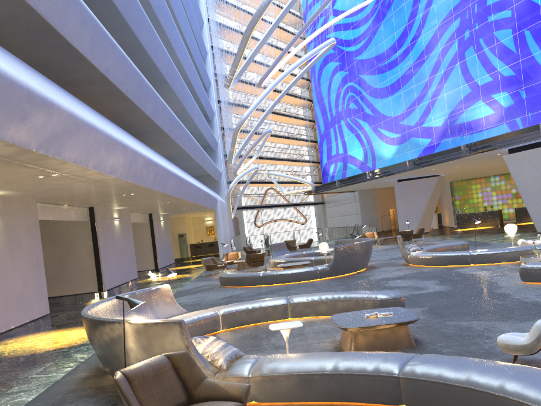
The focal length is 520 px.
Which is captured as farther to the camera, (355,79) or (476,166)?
(355,79)

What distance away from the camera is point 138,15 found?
17.0 metres

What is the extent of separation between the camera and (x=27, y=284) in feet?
46.5

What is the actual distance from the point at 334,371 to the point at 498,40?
25.0 m

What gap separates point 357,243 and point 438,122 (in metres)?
16.8

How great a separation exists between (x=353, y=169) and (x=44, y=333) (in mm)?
32155

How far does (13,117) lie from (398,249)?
20267 millimetres

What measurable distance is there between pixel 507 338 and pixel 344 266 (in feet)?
34.7

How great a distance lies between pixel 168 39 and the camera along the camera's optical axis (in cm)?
2670

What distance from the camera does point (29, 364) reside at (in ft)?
28.4

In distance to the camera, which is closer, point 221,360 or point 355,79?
point 221,360

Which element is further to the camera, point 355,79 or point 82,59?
point 355,79

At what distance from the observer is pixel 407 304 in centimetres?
1020

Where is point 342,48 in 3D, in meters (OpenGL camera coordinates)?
(5.57, 11.93, -41.10)

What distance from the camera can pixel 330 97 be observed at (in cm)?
4396

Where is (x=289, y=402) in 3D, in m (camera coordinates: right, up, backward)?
(0.20, -2.08, -5.33)

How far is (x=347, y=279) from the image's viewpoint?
602 inches

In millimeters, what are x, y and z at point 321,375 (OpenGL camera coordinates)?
(505, -1712, -5099)

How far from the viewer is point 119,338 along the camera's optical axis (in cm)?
587

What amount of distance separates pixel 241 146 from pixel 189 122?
12.7 ft

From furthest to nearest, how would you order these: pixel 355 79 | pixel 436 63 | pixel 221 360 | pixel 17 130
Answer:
pixel 355 79, pixel 436 63, pixel 17 130, pixel 221 360

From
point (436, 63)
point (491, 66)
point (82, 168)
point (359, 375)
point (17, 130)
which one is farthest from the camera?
point (436, 63)

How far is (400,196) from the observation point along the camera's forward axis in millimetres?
38676
